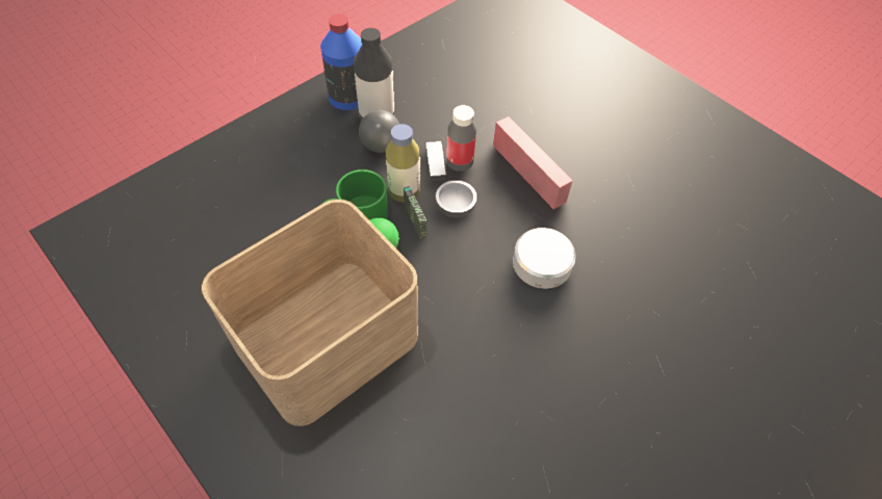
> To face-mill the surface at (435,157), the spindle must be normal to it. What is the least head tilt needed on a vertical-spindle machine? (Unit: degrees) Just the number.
0
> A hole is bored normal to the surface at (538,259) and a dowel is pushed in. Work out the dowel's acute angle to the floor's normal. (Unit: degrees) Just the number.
0
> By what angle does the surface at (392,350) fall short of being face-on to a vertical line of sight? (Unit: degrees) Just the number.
90
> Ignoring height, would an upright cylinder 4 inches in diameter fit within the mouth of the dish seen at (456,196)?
no
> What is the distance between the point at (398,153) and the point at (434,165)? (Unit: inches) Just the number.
5
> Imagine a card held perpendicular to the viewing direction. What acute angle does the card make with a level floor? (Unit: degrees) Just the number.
34
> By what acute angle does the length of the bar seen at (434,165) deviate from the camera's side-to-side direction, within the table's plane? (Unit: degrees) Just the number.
84
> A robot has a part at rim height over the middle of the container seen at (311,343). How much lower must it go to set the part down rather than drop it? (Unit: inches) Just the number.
6
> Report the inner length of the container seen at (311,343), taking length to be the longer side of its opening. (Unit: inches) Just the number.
8
